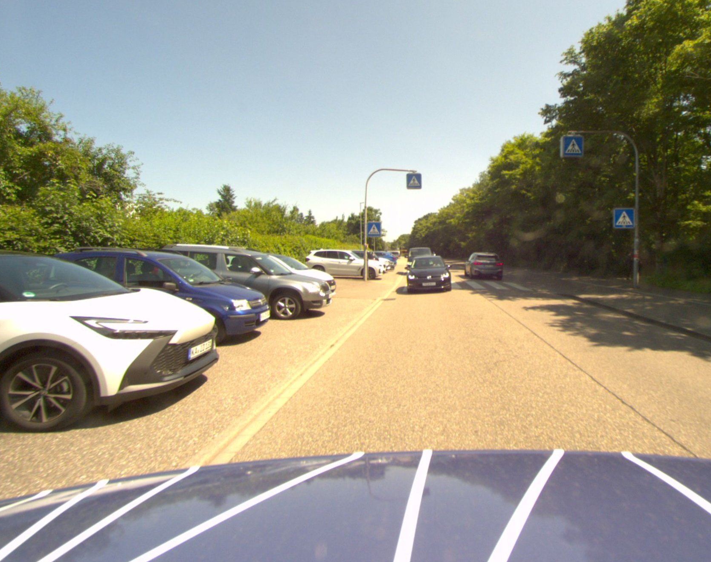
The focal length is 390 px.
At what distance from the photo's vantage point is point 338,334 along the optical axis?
28.6 ft

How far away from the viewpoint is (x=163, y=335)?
14.5ft

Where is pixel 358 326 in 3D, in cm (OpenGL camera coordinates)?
(17, -107, -959)

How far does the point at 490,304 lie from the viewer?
1214 cm

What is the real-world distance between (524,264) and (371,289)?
23102 millimetres

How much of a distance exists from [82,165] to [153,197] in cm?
491

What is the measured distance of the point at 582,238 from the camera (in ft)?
74.2

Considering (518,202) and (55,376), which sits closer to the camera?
(55,376)

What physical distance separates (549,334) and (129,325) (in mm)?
6863

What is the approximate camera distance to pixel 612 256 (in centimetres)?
2255

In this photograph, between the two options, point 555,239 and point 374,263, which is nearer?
point 374,263

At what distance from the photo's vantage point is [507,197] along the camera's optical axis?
3412 cm

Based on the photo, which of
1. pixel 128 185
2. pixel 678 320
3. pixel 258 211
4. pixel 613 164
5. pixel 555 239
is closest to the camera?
pixel 678 320

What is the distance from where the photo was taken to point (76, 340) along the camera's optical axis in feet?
13.0

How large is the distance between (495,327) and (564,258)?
2238cm

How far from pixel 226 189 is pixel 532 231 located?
64.5 metres

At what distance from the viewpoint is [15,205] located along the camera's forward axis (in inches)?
536

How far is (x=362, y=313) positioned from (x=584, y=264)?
733 inches

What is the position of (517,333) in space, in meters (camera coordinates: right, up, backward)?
(3.39, -1.09, -7.60)

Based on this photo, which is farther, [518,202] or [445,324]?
[518,202]

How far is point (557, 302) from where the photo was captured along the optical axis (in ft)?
42.2

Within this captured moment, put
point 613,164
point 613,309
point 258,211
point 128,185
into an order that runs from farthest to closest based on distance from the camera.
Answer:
1. point 258,211
2. point 128,185
3. point 613,164
4. point 613,309

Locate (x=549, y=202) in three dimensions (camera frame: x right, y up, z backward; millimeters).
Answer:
(15095, 6032, -27350)
